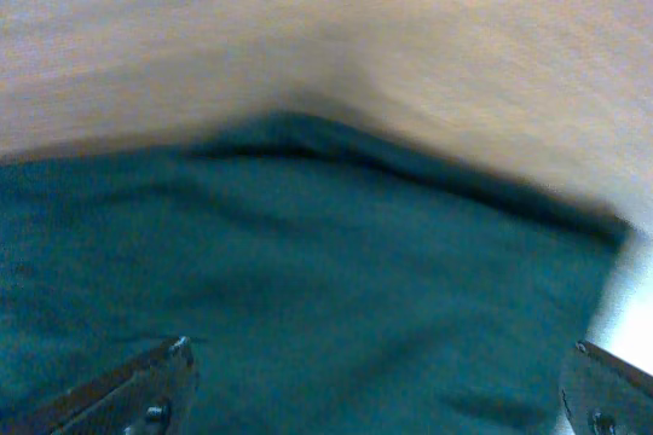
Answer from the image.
Input: Distance from the jaw tips to the dark green cloth seen at (x=377, y=279) along the approach axis?
Output: Approximately 0.130 meters
Input: Is the arm lined up on the dark green cloth seen at (x=377, y=279), give or take 0.03 meters? True or false?
Output: False
